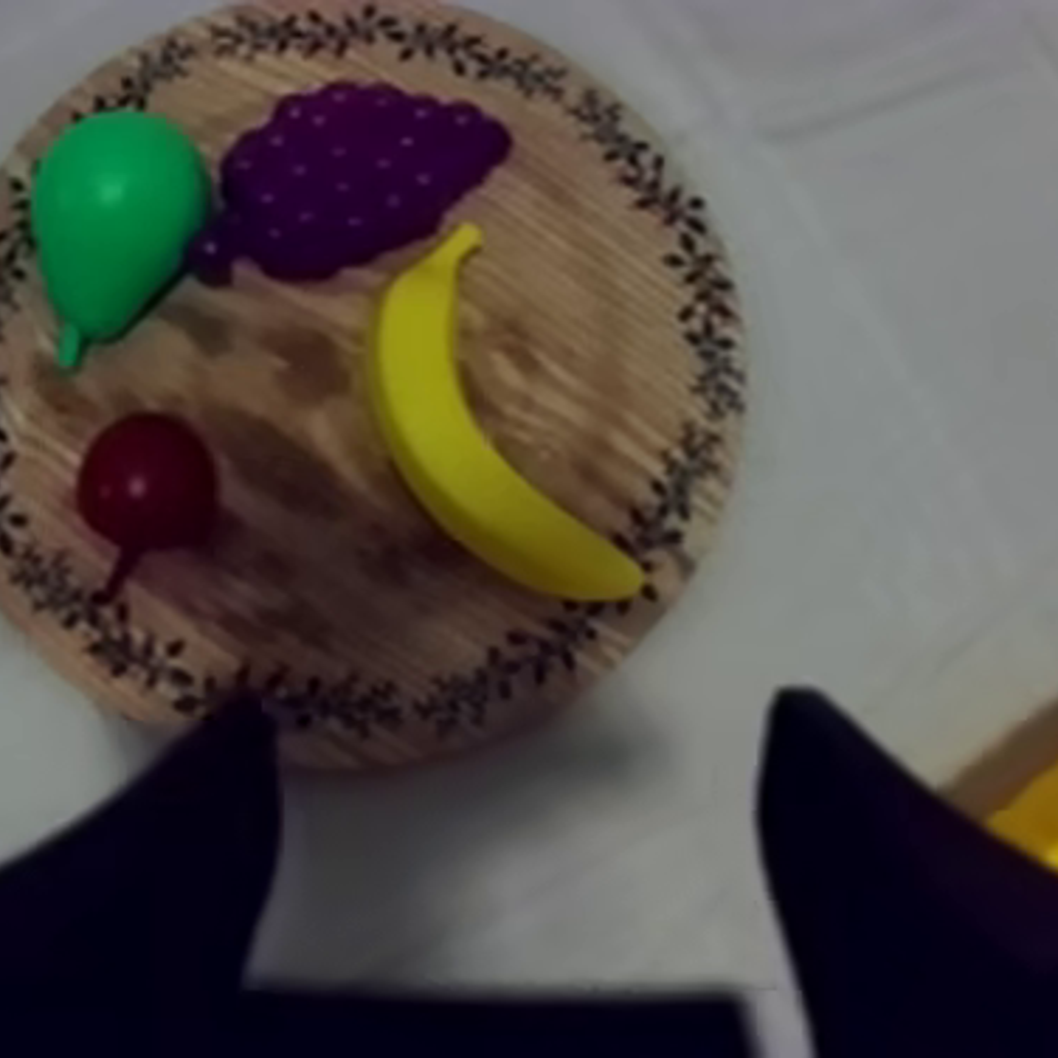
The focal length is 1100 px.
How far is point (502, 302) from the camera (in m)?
0.403
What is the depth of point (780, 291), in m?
0.430
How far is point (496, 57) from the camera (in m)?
0.411
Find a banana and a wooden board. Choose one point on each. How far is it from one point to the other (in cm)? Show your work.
Banana: pixel (482, 502), depth ~ 35.3 cm
Wooden board: pixel (330, 612), depth ~ 37.0 cm
Gap across the image ~ 6.5 cm
Depth gap = 37.0 - 35.3 = 1.7 cm
Total distance = sqrt(gap across the image**2 + depth gap**2) = sqrt(6.5**2 + 1.7**2) = 6.7 cm
